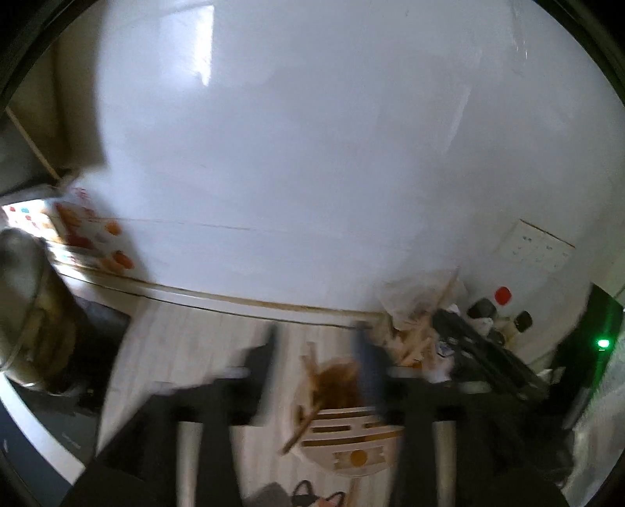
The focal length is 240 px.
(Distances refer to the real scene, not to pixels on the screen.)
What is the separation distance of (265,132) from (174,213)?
0.600 feet

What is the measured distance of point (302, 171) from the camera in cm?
25.1

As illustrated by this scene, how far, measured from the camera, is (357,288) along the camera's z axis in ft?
1.344

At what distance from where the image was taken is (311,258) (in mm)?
359

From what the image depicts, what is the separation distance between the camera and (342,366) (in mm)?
244

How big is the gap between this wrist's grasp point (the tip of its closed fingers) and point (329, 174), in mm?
181

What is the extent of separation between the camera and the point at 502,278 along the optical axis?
374mm

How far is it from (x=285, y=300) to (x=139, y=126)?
38.1cm

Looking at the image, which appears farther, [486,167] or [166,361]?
[166,361]

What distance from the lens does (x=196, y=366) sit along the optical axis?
386 mm

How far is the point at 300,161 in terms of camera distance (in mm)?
241

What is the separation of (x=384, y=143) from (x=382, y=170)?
1.31 inches

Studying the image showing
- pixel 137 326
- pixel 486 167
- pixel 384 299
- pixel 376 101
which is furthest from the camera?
pixel 137 326

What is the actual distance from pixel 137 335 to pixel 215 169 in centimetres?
40.7

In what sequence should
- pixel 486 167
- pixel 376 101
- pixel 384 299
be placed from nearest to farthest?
pixel 376 101
pixel 486 167
pixel 384 299

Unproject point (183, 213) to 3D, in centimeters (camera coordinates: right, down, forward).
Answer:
(-18.6, -7.1, 30.0)

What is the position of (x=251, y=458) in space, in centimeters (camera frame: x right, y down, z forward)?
(-10.5, 32.3, 29.0)

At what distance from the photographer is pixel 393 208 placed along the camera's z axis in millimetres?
281

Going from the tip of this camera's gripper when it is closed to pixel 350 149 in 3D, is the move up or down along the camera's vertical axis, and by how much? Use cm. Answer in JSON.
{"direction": "up", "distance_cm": 15.4}

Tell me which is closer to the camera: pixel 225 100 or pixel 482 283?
pixel 225 100

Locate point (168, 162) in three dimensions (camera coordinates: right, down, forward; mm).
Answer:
(-180, -126, 236)

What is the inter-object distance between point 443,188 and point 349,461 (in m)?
0.318

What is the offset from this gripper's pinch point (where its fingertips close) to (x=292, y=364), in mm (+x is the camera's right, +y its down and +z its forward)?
(-41, 154, 290)

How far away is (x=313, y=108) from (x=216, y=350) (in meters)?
0.432

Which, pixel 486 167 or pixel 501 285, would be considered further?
pixel 501 285

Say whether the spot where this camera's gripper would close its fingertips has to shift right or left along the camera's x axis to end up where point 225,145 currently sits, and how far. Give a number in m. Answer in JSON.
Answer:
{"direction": "left", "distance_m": 0.097}

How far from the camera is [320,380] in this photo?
228 millimetres
